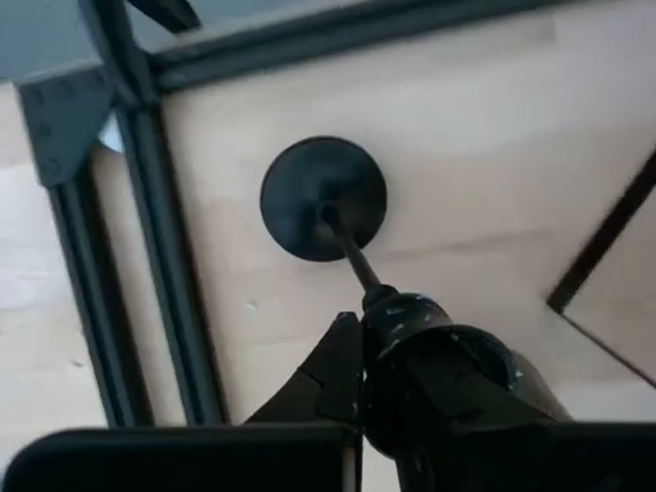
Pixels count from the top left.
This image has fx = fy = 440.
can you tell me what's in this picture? a blurry view of a dark gripper by a thin rod that leads to a round black disc on pale wood, with black metal rails along the left and top.
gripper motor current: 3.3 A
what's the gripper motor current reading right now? 3.3 A
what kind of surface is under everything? a light wooden surface
How far would I have to move to get from the spot at pixel <324, 201> to the spot at pixel <558, 224> in a straight line? about 0.129 m
Checking: how far is the spot at pixel <569, 168> from the spot at pixel <414, 323>? about 0.189 m
what is distance of the spot at pixel <324, 201> to the camera about 0.220 m
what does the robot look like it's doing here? handling a dark rod with a round disc
